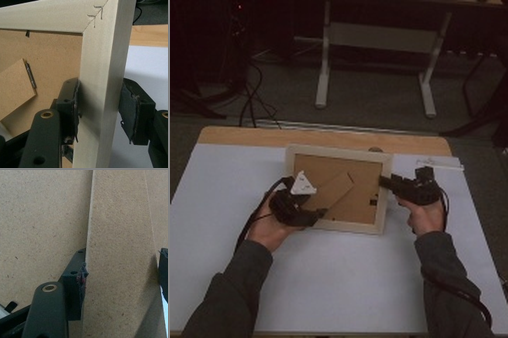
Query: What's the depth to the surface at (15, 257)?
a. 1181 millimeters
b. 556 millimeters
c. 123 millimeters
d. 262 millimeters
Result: c
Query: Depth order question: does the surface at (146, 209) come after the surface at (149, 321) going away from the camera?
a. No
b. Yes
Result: b
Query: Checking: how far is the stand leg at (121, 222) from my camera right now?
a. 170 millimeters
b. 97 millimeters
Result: b
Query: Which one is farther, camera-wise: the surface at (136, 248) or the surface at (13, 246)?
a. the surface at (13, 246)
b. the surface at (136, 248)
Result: a
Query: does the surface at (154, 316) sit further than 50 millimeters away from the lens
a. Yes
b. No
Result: a
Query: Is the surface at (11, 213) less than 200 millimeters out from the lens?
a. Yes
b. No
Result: a
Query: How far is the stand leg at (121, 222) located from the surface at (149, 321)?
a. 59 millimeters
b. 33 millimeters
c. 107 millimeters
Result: a
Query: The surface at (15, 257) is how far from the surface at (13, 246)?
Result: 8 millimeters
